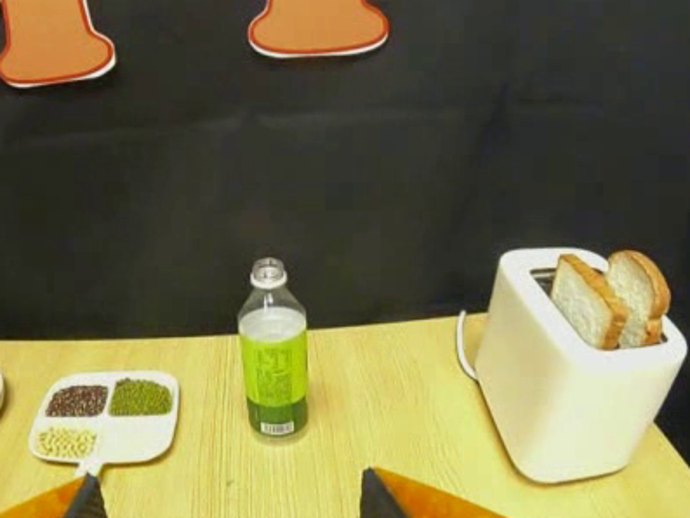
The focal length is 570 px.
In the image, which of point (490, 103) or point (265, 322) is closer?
point (265, 322)

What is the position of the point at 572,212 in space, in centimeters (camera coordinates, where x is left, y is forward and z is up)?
(-32.5, 74.2, 6.8)

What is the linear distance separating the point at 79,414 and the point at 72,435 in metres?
0.036

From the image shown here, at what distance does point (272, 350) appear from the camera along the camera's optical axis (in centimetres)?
47.0

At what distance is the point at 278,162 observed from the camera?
2.130 ft

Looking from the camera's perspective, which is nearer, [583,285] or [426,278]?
[583,285]

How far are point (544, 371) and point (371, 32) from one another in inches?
17.51

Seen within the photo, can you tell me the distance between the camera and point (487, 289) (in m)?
0.777

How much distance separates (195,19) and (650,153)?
648 millimetres

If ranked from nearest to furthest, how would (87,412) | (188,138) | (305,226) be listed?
(87,412) < (188,138) < (305,226)

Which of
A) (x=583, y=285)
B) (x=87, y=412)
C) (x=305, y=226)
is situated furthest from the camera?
(x=305, y=226)

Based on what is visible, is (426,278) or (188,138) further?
(426,278)

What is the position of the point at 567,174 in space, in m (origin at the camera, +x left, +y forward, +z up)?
(-0.308, 0.715, 0.123)

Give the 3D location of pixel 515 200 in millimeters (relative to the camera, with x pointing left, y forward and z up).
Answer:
(-230, 720, 84)

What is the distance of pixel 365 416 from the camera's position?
565 mm

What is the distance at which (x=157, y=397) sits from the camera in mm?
568

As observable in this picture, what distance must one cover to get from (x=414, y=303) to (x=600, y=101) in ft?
1.328

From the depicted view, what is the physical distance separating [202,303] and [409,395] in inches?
12.07

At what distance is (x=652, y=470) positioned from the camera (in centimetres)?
44.6

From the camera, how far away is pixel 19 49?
0.524 metres

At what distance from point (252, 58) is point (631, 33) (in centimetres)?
51.7

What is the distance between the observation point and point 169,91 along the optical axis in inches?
23.12

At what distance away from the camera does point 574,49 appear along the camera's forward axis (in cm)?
63.9
